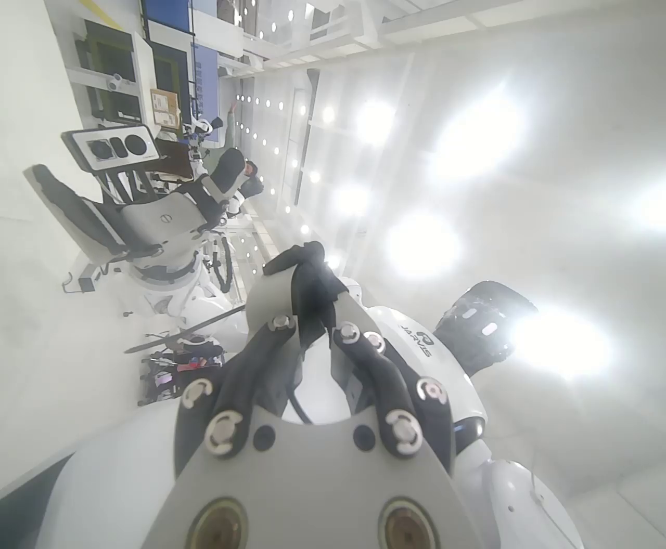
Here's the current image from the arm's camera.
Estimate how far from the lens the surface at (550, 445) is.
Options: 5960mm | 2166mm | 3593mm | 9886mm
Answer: 2166mm
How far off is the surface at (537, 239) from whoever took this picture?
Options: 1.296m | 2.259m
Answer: 2.259m
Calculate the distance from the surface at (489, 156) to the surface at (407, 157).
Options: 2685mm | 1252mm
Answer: 1252mm
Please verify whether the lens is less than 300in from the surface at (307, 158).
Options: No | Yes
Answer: Yes
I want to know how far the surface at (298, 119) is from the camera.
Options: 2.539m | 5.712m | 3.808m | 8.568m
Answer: 5.712m
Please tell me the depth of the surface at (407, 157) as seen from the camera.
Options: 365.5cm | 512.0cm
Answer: 365.5cm
